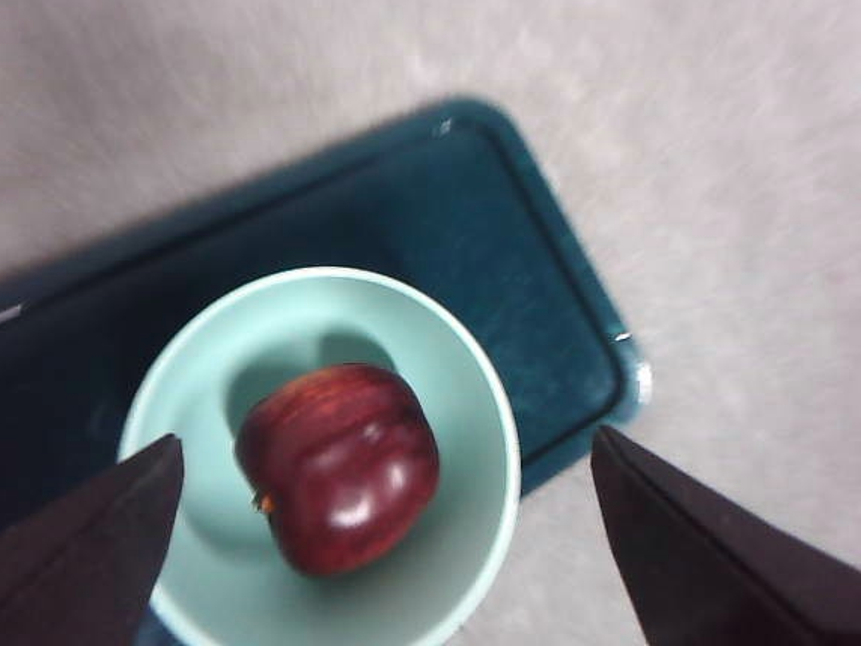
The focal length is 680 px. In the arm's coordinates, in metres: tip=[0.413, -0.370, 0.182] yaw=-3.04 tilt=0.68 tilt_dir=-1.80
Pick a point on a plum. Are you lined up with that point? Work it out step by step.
Plum: at (337, 467)
Spot straight below the gripper: (317, 462)
Error right in the picture ≈ 0.006 m
Error up in the picture ≈ -0.002 m
Picture right, in the arm's axes = (cos(yaw), sin(yaw)) = (cos(-3.04), sin(-3.04)) = (-0.995, -0.101)
Picture up, in the arm's axes = (-sin(yaw), cos(yaw)) = (0.101, -0.995)
Move = error right · picture right + error up · picture up = 0.006 · (-0.995, -0.101) + (-0.002) · (0.101, -0.995) = (-0.006, 0.001) m
Target = tip + move = (0.413, -0.370) + (-0.006, 0.001) = (0.407, -0.369) m
Length of the move = √((-0.006)² + 0.001²) = 0.006 m
Lined up (within 0.02 m)? 0.006 < 0.02, so yes
